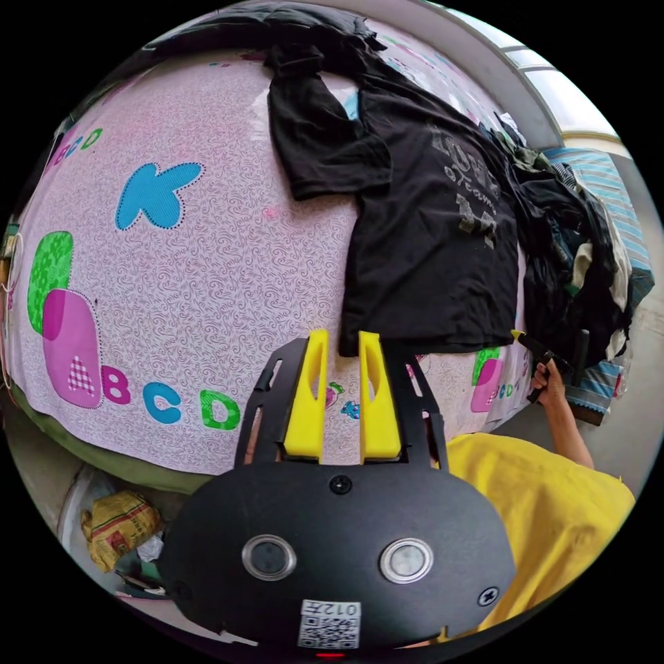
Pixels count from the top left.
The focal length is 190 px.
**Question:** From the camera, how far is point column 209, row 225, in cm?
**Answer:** 14.7 cm

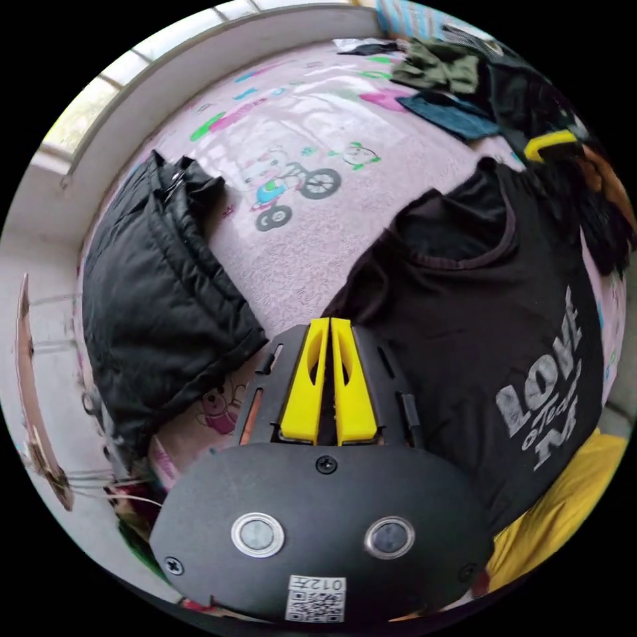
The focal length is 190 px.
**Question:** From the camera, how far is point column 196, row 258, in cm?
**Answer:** 20.1 cm

